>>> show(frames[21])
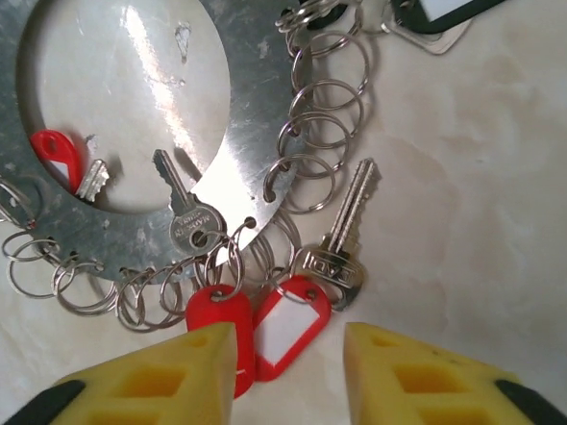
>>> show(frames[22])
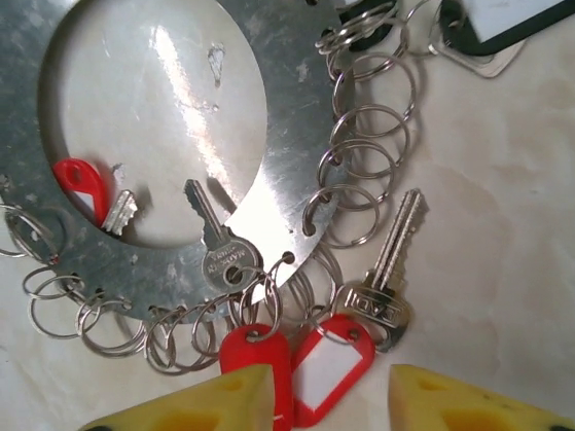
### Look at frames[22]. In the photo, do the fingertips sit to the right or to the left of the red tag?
right

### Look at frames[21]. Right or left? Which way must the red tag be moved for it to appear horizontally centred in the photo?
right

